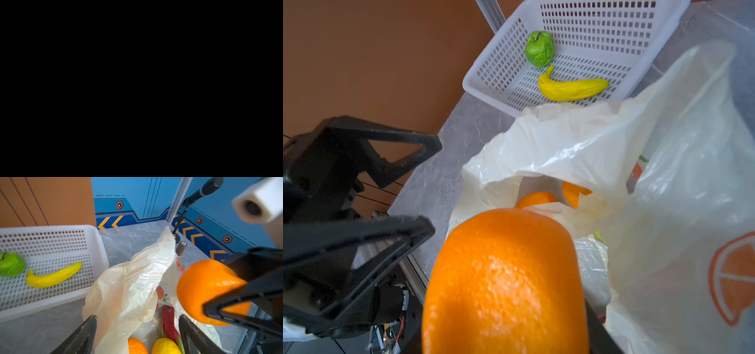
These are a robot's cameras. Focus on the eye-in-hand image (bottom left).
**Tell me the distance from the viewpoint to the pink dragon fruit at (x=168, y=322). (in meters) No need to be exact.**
That's 0.28m.

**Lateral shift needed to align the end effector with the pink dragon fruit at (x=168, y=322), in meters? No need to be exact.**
0.08m right to line up with the pink dragon fruit at (x=168, y=322).

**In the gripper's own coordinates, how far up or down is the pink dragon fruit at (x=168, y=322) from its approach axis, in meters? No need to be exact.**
Target offset 0.18m down.

